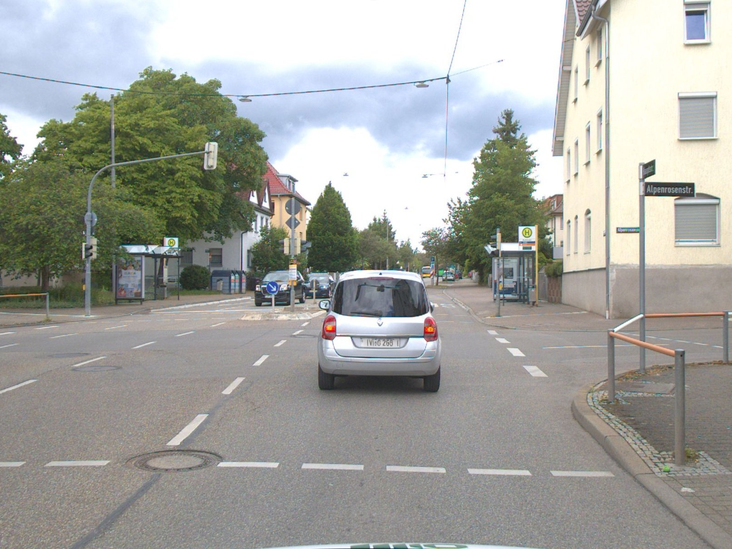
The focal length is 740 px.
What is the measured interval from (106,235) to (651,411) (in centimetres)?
3224

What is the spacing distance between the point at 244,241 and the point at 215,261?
115 inches

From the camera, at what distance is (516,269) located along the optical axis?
37707mm

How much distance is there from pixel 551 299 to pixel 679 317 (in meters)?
26.3

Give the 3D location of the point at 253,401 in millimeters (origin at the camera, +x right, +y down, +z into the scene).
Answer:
(-1386, 1487, 9101)

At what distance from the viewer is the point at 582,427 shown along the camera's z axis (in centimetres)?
781

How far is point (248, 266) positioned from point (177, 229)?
1742 cm

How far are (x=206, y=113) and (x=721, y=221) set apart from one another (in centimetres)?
3637

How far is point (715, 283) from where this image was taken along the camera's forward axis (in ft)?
75.8

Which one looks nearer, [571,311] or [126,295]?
[571,311]

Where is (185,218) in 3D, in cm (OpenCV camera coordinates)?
(-1102, -323, 4513)

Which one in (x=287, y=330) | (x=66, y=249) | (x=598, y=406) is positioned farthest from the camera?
(x=66, y=249)

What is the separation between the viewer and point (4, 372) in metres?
12.5

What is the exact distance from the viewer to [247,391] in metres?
9.80

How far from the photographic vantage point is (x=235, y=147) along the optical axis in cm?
5584

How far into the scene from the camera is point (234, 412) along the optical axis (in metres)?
8.40

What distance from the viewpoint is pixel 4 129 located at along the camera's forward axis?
46.8 metres

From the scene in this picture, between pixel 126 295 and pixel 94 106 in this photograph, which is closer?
pixel 126 295

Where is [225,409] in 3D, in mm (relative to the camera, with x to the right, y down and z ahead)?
(-1597, 1467, 8419)

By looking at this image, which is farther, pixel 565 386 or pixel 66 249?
pixel 66 249

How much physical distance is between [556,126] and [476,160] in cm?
3967

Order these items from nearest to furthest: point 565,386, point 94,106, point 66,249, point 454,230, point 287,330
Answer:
point 565,386
point 287,330
point 66,249
point 94,106
point 454,230

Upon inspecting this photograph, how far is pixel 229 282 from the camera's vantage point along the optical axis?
52.6 metres
